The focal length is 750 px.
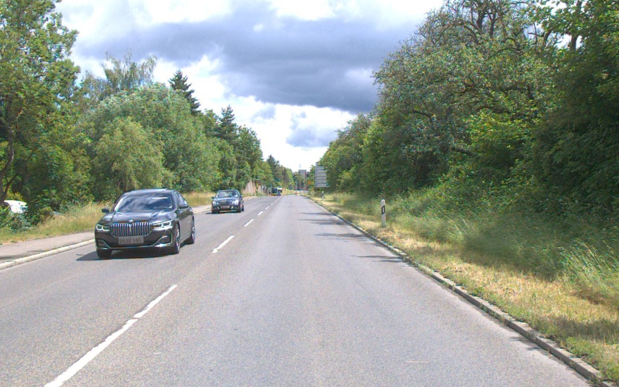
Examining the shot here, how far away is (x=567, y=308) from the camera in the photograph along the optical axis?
30.5 ft

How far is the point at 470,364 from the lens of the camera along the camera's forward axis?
22.2 ft

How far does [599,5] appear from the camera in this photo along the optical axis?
15551mm

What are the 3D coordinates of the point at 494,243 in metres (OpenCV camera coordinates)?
(4.02, 1.03, 16.28)

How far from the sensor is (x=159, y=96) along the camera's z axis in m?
72.2

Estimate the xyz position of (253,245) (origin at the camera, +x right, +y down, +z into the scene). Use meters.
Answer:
(-1.46, 1.31, 19.75)

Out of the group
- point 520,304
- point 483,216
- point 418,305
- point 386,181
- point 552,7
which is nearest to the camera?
point 520,304

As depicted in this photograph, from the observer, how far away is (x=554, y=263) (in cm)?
1299

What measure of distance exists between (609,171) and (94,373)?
12.9m

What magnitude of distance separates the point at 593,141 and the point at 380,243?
21.3 ft

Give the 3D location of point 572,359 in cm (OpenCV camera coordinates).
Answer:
(238, 143, 675)

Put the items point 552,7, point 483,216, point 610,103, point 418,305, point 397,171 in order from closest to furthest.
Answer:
point 418,305 < point 610,103 < point 552,7 < point 483,216 < point 397,171

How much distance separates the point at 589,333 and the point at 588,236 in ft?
23.2

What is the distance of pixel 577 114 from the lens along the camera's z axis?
17085 millimetres

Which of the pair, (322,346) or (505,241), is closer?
(322,346)

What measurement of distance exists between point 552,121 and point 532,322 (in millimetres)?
11941

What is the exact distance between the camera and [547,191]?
18.9 meters

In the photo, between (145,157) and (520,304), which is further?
(145,157)

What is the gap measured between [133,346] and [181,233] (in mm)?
10951

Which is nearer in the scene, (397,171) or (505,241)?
(505,241)

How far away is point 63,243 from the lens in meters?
22.1

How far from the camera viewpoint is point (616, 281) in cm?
1046

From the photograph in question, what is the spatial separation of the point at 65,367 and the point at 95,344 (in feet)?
3.12
